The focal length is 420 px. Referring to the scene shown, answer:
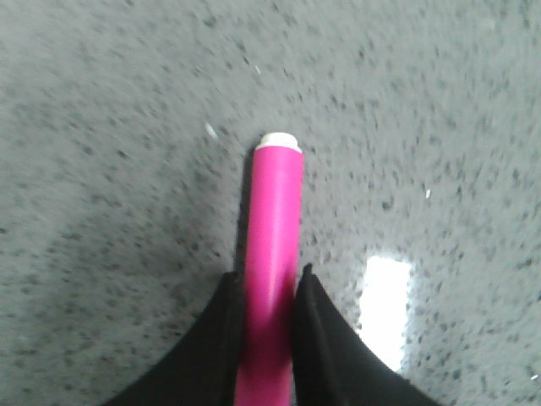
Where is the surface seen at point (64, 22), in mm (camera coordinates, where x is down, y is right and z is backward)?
(-62, -78, -159)

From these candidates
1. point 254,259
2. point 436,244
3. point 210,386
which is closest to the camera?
point 210,386

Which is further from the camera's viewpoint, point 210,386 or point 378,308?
point 378,308

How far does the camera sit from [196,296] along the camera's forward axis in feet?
0.454

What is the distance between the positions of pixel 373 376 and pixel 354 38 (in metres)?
0.126

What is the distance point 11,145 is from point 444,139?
15.4 cm

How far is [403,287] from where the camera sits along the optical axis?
0.458 feet

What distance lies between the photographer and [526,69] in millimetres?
157

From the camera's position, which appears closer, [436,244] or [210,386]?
[210,386]

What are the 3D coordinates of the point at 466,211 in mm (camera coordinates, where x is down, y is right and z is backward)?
(9, 68, -146)

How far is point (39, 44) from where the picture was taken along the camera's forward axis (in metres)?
0.157

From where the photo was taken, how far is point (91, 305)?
13.7 cm

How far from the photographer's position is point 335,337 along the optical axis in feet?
0.267

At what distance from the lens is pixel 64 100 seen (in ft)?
0.500

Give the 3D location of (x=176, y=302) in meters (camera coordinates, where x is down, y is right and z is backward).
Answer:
(0.038, -0.031, -0.138)

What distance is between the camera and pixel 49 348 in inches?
5.29

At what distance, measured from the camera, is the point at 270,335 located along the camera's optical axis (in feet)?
0.366

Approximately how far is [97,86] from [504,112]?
149 millimetres

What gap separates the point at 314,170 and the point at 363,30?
5.8 centimetres

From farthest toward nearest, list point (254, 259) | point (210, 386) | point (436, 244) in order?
1. point (436, 244)
2. point (254, 259)
3. point (210, 386)

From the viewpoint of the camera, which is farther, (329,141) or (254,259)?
(329,141)

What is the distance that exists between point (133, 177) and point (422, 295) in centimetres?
10.6

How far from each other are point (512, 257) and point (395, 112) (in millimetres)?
63
